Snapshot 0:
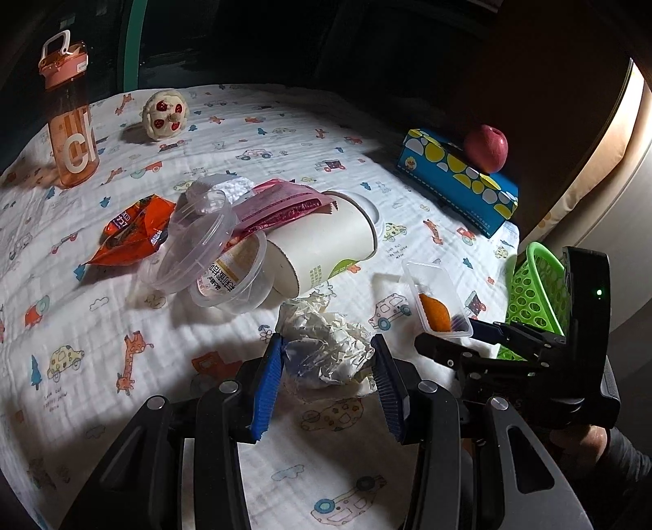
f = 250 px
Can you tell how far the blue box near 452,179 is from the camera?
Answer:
35.3 cm
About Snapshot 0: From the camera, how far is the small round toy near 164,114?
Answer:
25.8 cm
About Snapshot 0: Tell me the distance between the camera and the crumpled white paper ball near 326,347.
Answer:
11.5 cm
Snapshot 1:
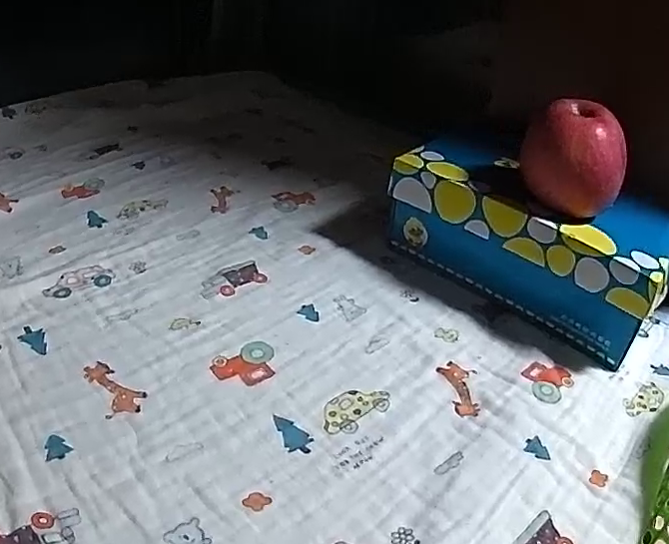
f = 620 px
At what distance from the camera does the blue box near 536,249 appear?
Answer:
42.8 cm
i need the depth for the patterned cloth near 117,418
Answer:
32.7 cm
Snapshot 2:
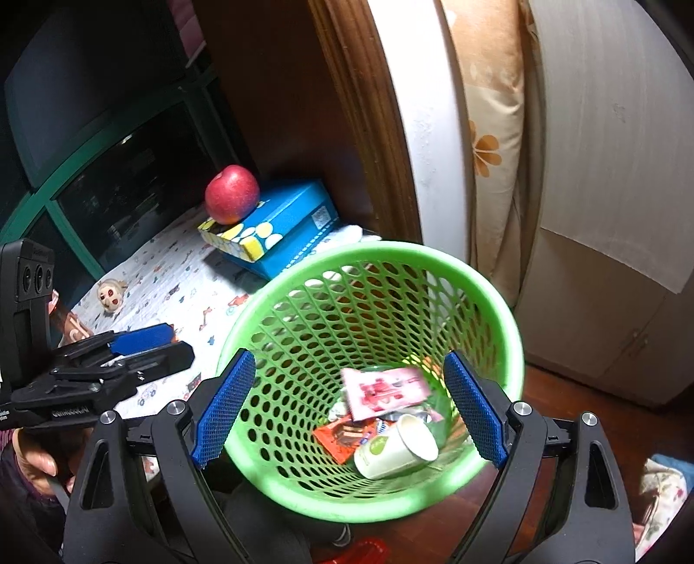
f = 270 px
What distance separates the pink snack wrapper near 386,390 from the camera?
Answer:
34.7 cm
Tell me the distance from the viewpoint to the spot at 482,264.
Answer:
70.1 cm
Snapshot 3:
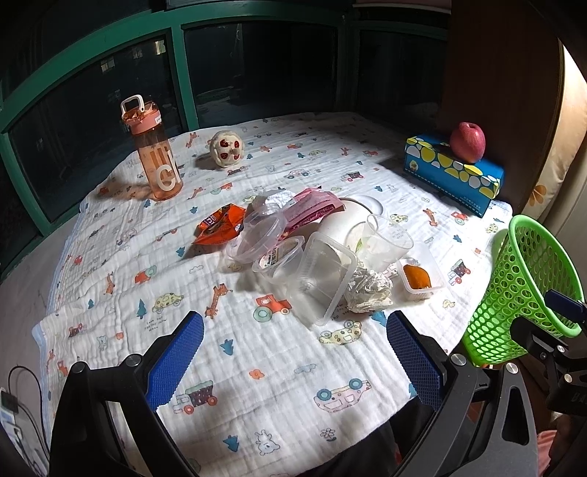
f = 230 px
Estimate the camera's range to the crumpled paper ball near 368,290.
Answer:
21.4 cm
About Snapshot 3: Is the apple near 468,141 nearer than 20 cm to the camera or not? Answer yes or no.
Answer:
no
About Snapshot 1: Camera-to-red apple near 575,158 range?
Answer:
40.2 cm
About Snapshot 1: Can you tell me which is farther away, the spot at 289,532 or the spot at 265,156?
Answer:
the spot at 265,156
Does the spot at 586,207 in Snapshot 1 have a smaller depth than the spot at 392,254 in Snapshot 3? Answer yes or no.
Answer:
no
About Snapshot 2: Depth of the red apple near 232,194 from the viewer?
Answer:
33.9 cm
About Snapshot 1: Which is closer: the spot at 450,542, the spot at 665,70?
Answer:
the spot at 450,542
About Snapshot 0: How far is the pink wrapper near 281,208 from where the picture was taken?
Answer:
17.7 cm
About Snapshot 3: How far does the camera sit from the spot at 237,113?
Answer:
61.6 cm
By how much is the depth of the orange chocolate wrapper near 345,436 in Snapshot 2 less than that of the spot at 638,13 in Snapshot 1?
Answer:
14.0 cm
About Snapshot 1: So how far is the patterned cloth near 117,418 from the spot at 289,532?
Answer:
12.1 cm
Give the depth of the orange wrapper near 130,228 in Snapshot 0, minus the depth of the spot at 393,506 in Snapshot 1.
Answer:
-15.0 cm
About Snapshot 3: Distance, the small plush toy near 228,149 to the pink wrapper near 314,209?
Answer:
29.9 cm
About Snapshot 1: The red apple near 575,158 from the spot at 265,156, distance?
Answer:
35.1 cm
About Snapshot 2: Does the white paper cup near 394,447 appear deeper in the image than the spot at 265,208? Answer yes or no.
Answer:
no
